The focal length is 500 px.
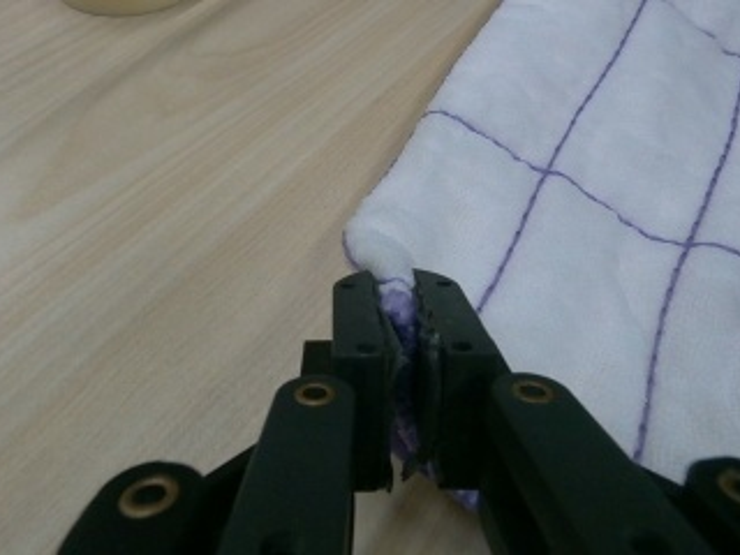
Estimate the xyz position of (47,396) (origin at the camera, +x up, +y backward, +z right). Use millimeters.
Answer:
(-29, -118, -78)

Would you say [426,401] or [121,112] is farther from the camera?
[121,112]

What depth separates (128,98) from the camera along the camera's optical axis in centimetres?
17.3

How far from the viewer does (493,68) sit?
0.18 meters

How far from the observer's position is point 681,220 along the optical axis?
0.15 meters

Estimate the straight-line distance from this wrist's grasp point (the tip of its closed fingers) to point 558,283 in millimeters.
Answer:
47

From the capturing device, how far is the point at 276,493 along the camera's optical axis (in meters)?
0.05

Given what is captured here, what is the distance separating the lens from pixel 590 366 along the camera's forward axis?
0.11 m

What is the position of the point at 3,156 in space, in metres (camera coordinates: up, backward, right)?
(0.039, -0.156, -0.118)

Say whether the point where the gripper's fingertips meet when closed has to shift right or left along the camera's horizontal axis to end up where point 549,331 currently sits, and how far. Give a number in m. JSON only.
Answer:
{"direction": "right", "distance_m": 0.037}

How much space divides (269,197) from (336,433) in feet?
0.35

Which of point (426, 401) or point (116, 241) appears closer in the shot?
point (426, 401)

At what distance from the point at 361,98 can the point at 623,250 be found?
10.1 centimetres

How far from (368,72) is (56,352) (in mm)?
139

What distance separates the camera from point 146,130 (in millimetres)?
166

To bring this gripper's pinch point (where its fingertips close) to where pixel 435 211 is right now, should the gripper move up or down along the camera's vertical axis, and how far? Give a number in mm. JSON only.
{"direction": "up", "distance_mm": 27}

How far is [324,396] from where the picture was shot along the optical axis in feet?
0.23

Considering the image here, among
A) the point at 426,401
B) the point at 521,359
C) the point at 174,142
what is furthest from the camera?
the point at 174,142

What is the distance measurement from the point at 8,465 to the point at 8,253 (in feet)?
0.20

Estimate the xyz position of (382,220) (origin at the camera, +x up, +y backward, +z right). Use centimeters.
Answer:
(1.5, -13.7, 0.3)

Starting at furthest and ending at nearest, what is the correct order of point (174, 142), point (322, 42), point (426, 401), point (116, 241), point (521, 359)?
1. point (322, 42)
2. point (174, 142)
3. point (116, 241)
4. point (521, 359)
5. point (426, 401)

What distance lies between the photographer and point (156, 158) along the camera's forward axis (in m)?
0.16

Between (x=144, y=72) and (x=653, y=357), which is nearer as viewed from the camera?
(x=653, y=357)

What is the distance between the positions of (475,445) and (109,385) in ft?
0.30

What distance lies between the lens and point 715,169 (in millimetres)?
170

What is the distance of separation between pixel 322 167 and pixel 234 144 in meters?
0.03

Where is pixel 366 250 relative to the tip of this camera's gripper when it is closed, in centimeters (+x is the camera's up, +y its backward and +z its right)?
(1.4, -1.4, -0.6)
